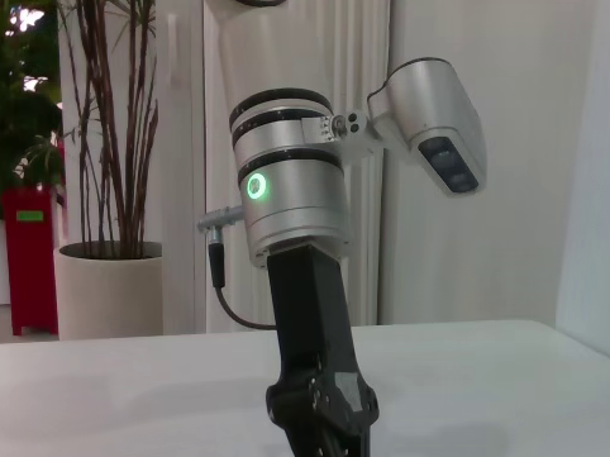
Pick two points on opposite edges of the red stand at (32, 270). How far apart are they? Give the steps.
True size ~ 50.9 cm
Endpoints: (25, 187), (37, 328)
Size in pixels = sqrt((37 - 25)**2 + (328 - 187)**2) = 142 px
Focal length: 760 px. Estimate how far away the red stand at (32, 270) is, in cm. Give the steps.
Depth = focal length * true size / size in pixels = 760 * 50.9 / 142 = 272.4 cm
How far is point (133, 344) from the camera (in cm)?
73.6
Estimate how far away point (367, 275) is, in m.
1.63
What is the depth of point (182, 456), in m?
0.51
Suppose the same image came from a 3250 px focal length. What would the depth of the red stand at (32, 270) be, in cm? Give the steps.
Depth = focal length * true size / size in pixels = 3250 * 50.9 / 142 = 1165.0 cm
